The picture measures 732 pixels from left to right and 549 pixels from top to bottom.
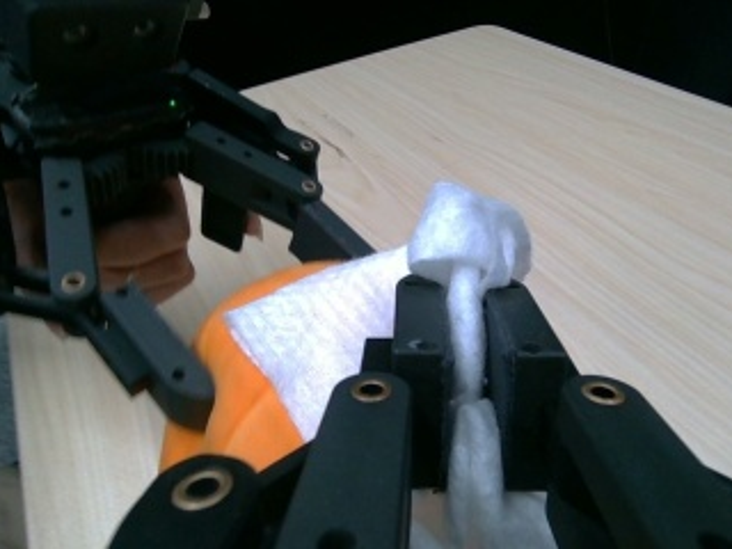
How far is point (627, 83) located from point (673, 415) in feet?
1.33

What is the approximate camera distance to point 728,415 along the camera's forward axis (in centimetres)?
22.1

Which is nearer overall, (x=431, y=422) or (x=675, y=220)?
(x=431, y=422)

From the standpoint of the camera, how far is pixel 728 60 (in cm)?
128.7

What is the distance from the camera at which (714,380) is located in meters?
0.24

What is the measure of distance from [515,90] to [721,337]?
1.131 ft

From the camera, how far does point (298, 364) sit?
3.87 inches

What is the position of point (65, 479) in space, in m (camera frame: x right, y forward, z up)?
(-0.138, 0.239, -0.094)

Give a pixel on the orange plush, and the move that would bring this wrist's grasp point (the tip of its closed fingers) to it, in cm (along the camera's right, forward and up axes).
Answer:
[232,401], offset (-4.4, -1.1, -1.8)

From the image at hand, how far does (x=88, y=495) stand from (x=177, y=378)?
0.15 metres

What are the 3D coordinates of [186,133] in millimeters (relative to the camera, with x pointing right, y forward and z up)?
(-62, 177, 49)

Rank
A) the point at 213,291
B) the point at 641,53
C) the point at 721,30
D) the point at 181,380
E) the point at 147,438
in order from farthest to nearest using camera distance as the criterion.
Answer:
1. the point at 641,53
2. the point at 721,30
3. the point at 213,291
4. the point at 147,438
5. the point at 181,380

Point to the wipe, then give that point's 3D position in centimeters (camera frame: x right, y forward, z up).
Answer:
[470, 245], at (2.0, 9.3, 0.5)

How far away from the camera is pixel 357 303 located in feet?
0.34

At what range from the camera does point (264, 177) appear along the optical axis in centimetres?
17.5

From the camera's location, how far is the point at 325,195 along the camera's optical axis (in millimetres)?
394

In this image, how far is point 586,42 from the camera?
4.503ft

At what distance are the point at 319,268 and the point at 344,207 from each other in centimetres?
23.4
